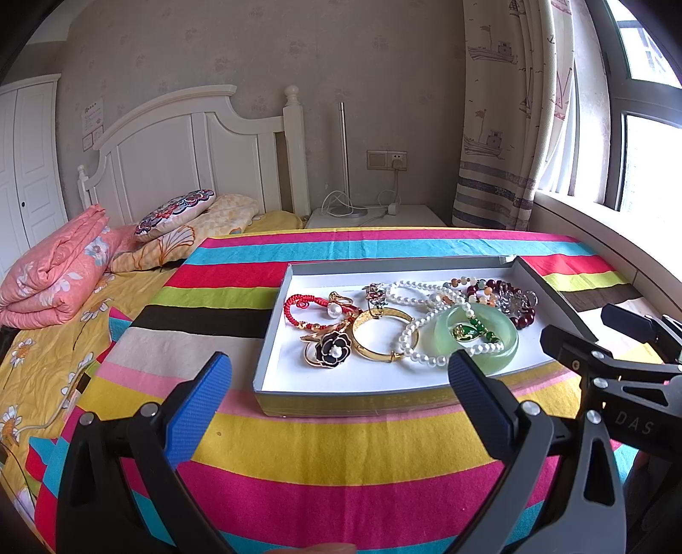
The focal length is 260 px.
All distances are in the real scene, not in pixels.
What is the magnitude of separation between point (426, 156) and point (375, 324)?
40.78 inches

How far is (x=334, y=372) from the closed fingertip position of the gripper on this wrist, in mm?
74

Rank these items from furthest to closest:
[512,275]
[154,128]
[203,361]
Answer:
[154,128], [512,275], [203,361]

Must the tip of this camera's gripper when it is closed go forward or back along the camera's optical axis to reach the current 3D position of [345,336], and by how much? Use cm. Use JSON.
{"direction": "forward", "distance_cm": 6.6}

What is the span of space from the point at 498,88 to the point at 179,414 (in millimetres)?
1025

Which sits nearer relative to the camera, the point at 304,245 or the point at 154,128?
the point at 304,245

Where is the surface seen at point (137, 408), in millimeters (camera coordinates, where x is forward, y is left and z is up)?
(155, 174, -110)

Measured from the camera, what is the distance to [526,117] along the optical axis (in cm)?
52.1

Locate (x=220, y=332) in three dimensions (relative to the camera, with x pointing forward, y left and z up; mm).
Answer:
(244, 122, -53)

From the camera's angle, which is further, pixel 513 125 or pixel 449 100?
pixel 449 100

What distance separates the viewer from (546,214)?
1.761ft

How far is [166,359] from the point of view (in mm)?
207

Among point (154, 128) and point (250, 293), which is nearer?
point (250, 293)

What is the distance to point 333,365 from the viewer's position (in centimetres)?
19.7

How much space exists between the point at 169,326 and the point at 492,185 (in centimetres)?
93.8

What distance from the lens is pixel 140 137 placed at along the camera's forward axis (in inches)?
35.60

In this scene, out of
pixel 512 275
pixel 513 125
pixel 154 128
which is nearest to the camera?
pixel 512 275

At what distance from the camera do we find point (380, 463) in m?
0.131

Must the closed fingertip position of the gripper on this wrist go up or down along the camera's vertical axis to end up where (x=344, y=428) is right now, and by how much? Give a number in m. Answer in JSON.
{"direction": "down", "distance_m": 0.064}

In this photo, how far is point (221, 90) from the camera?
0.826 m

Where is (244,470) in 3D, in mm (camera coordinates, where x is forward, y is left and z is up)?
(126, 60, -120)

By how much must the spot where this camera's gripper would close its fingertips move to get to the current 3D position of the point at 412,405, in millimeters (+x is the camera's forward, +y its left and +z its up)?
(23, -48, -47)

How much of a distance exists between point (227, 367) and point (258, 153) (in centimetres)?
111.1

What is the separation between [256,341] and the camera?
23.2cm

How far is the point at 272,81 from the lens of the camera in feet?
2.819

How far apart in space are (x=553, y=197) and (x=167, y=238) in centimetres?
120.7

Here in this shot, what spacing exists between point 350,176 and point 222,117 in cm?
64.4
